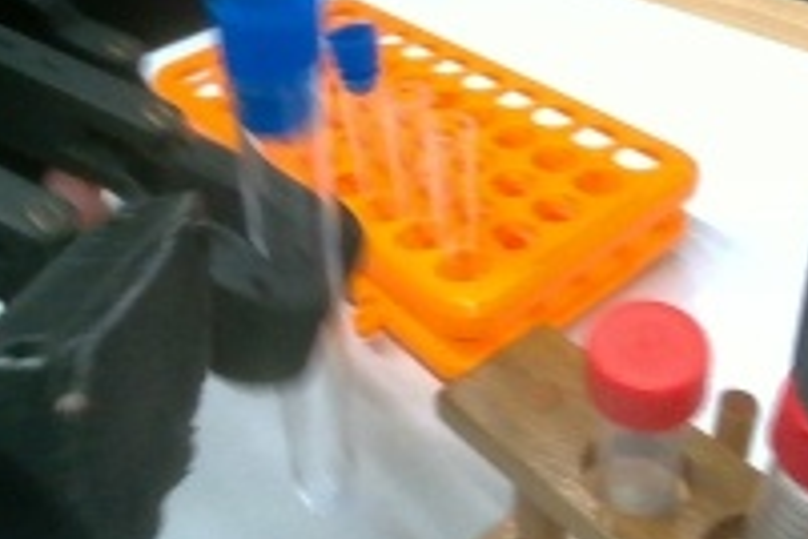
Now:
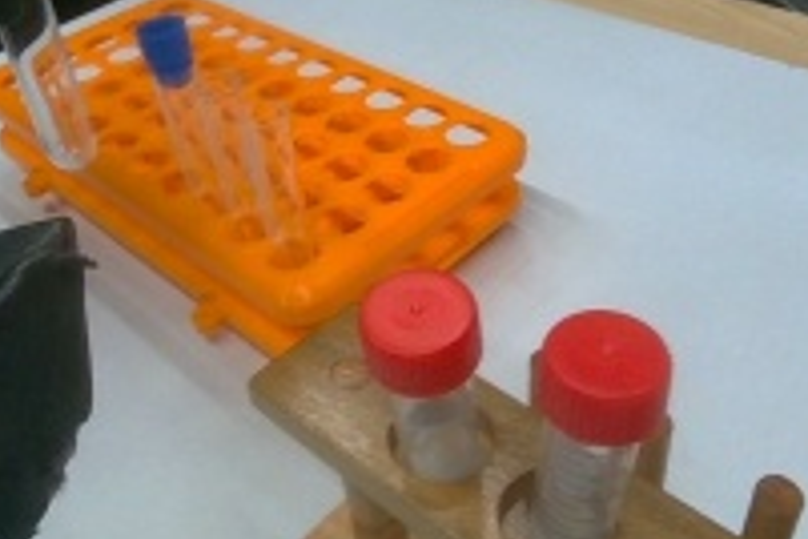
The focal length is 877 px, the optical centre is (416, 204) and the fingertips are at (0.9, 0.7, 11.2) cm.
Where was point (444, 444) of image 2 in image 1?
[642, 479]
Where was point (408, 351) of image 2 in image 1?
[633, 386]
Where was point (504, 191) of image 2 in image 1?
[670, 219]
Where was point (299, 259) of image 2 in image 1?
[467, 272]
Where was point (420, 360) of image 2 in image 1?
[644, 395]
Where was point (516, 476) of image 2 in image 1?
[716, 520]
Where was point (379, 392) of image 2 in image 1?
[575, 418]
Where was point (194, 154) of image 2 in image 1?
[365, 159]
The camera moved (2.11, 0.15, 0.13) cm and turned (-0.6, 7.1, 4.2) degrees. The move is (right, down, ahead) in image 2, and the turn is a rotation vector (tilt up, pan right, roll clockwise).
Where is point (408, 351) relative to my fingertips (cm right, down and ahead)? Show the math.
Match in image 1: (633, 386)
Lens distortion: small
With the camera's turn undone = (633, 386) rotated by (0.6, -7.1, -4.2) degrees = (532, 360)
Disparity in x = 532 - 408 = 124 px
Pixels from centre = 532 - 416 = 116 px
Depth = (focal length × move right - pixels from centre × move ahead) / disparity = (877 × 2.11 - 116 × 0.13) / 124 = (1850.47 - 15.08) / 124 = 1835.39 / 124 = 14.8 cm
Right of the camera = (x - centre x) × depth / focal length = (408 - 416) × 14.8 / 877 = -0.1 cm
Down from the camera = (y - centre y) × depth / focal length = (351 - 204) × 14.8 / 877 = 2.5 cm
Offset = (right, down, depth) - fingertips = (-0.1, 2.5, 14.8) - (0.9, 0.7, 11.2) = (-1.0, 1.8, 3.6) cm
Is that point where the fingertips would close? no
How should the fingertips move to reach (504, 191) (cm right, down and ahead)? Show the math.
Match in image 1: (670, 219)
Lens distortion: small
With the camera's turn undone = (670, 219) rotated by (0.6, -7.1, -4.2) degrees = (556, 195)
Disparity in x = 556 - 504 = 52 px
Pixels from centre = 556 - 416 = 140 px
Depth = (focal length × move right - pixels from centre × move ahead) / disparity = (877 × 2.11 - 140 × 0.13) / 52 = (1850.47 - 18.2) / 52 = 1832.27 / 52 = 35.2 cm
Right of the camera = (x - centre x) × depth / focal length = (504 - 416) × 35.2 / 877 = 3.5 cm
Down from the camera = (y - centre y) × depth / focal length = (191 - 204) × 35.2 / 877 = -0.5 cm
Offset = (right, down, depth) - fingertips = (3.5, -0.5, 35.2) - (0.9, 0.7, 11.2) = (2.6, -1.2, 24.0) cm
Is that point where the fingertips would close? no
